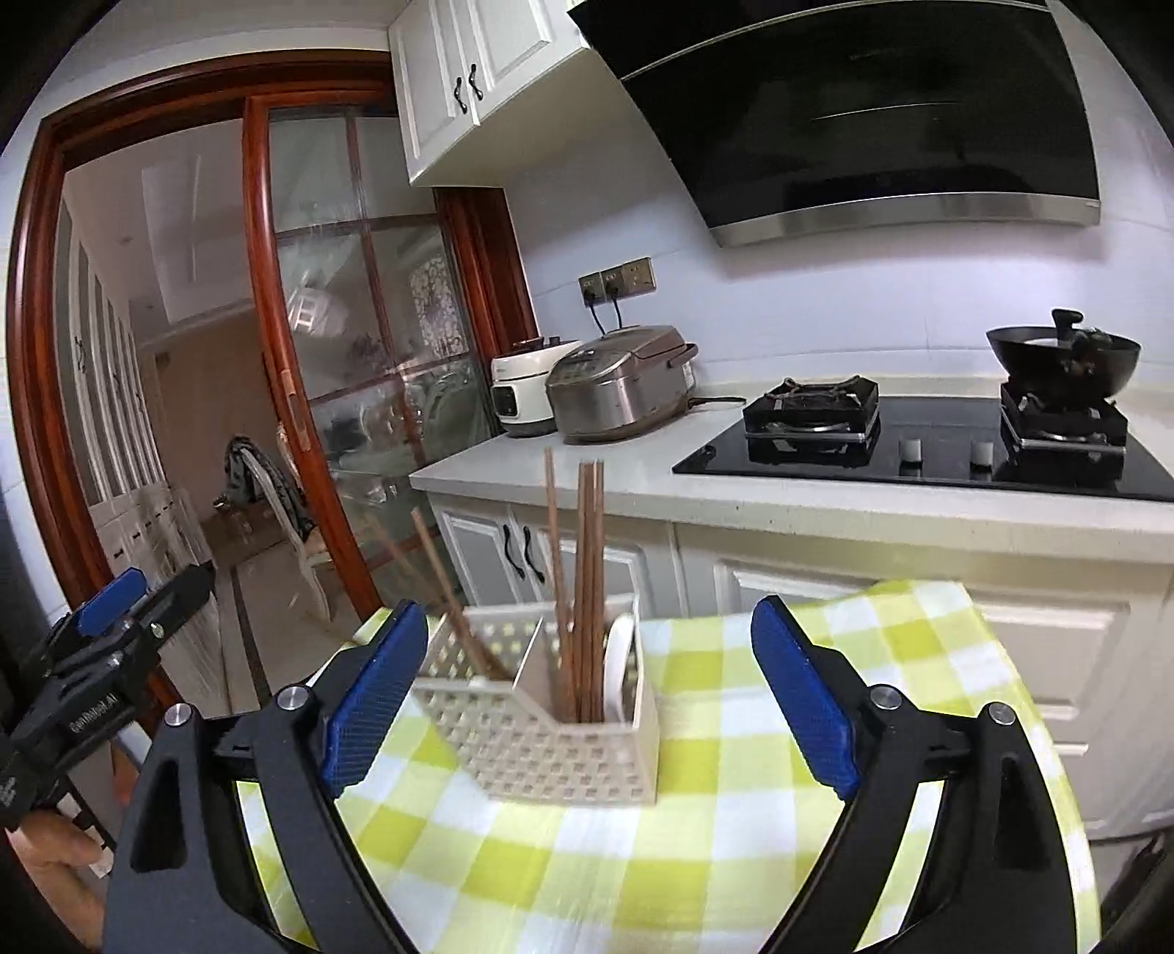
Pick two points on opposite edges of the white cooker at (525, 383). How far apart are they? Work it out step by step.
Actual size ~ 28.0 cm
Opposite edges: (510, 435), (540, 337)
Size in the image = sqrt((540 - 510)**2 + (435 - 337)**2) = 102 px
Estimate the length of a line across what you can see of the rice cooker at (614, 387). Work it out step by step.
Actual size ~ 33.1 cm
Opposite edges: (551, 407), (692, 363)
Size in the image = sqrt((692 - 551)**2 + (407 - 363)**2) = 148 px
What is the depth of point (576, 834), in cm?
26.0
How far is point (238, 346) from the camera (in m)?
3.81
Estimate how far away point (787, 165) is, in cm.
63.9
